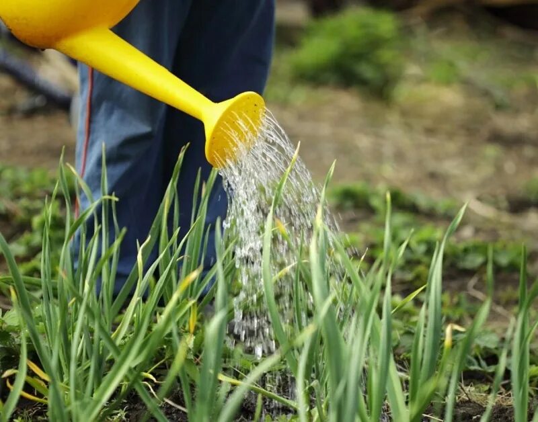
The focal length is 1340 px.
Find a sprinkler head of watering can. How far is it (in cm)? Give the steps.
Location: (233, 127)
Endpoints: (209, 162), (256, 93)
Span in the image = √((256 - 209)² + (162 - 93)²) = 83 px
Real span ≈ 11.7 cm
Depth = focal length · real span / span in the image = 1340 · 11.7 / 83 = 188.9 cm
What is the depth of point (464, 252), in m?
2.698
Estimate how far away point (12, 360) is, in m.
1.915
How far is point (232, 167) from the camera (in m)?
1.941
